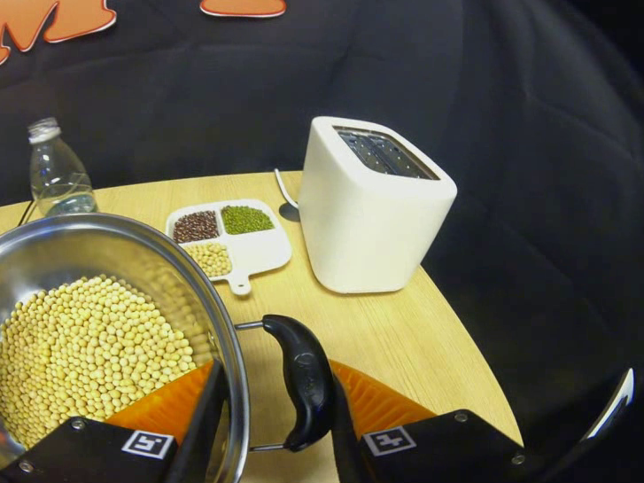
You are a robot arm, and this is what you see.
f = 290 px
1. What's the distance to the white toaster at (x=373, y=203) from the camera position in mm?
It's 247 mm away.
2. Of point (x=167, y=136) and the pot at (x=50, y=247), which one is farther from the camera?
Probably point (x=167, y=136).
3. Camera distance of point (x=273, y=170) in mm?
646 mm from the camera.
4. Quick check: how far is the white toaster at (x=373, y=203) from point (x=400, y=128) in mm?
Somewhere around 560 mm.
5. nearer the camera? point (x=147, y=99) or point (x=400, y=128)
Point (x=147, y=99), by the look of it.
